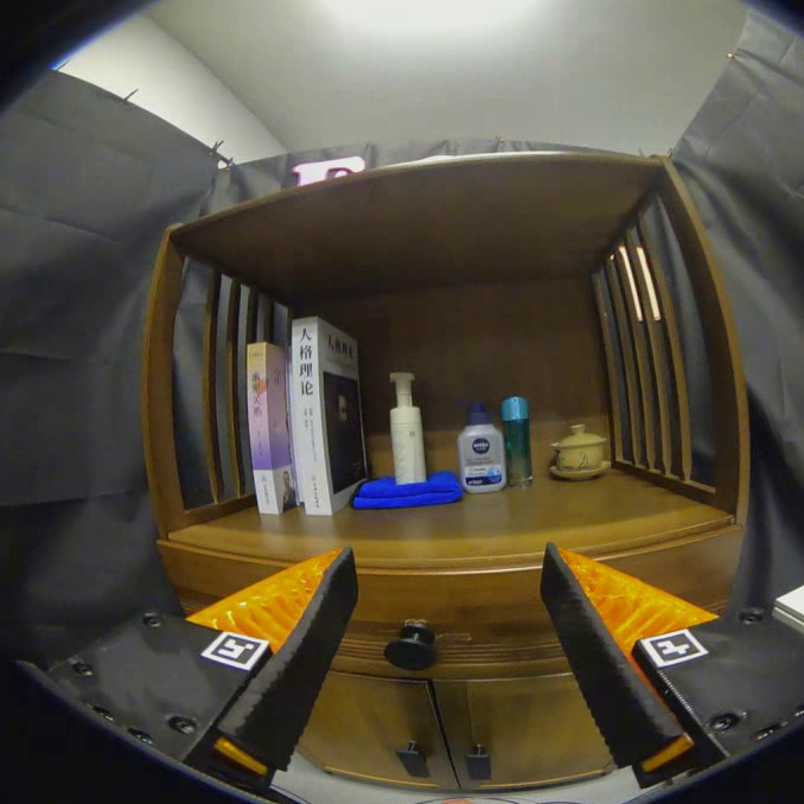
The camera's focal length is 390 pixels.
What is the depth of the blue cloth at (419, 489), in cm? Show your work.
Real size ≈ 13.1 cm
Endpoints: (354, 496), (460, 486)
Size in pixels = √((460 − 354)² + (496 − 486)²) = 106 px
Depth = focal length × real size / size in pixels = 390 × 13.1 / 106 = 48.2 cm
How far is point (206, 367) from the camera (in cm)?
40.2
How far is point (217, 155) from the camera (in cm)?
103.0
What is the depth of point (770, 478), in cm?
73.2
